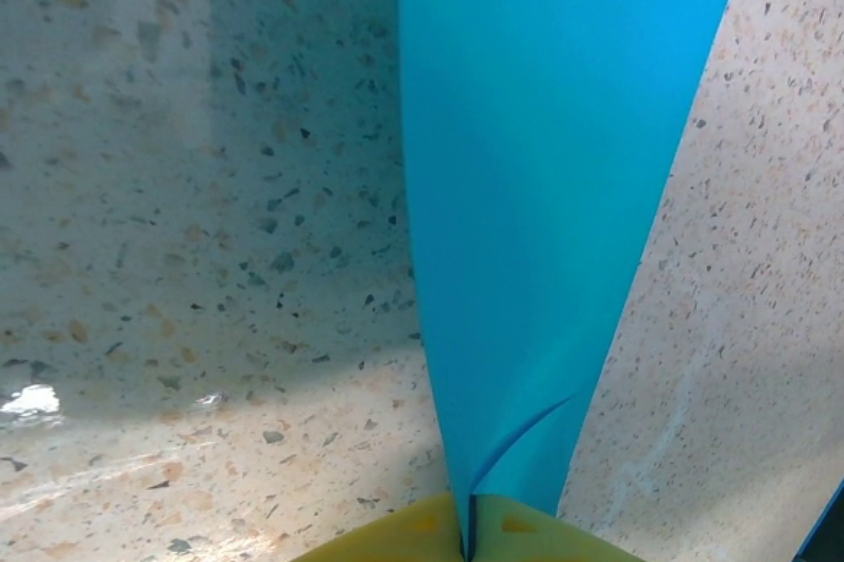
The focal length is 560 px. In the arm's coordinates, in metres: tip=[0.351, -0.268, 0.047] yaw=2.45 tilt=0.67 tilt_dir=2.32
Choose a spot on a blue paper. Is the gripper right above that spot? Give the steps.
Blue paper: pixel (551, 80)
Going straight down, the gripper lands at: (364, 410)
Gap right in the image ≈ 0.043 m
Gap up in the image ≈ 0.061 m
Image right, in the arm's axes = (cos(yaw), sin(yaw)) = (cos(2.45), sin(2.45)) = (-0.770, 0.638)
Image up, in the arm's axes = (-sin(yaw), cos(yaw)) = (-0.638, -0.770)
Move = gap right * image right + gap up * image up = 0.043 * (-0.770, 0.638) + 0.061 * (-0.638, -0.770) = (-0.072, -0.020) m
Goal = tip + move = (0.351, -0.268) + (-0.072, -0.020) = (0.279, -0.288) m
Length of the move = sqrt((-0.072)^2 + (-0.020)^2) = 0.075 m
Lined up (within 0.02 m)? 0.075 >= 0.02, so no
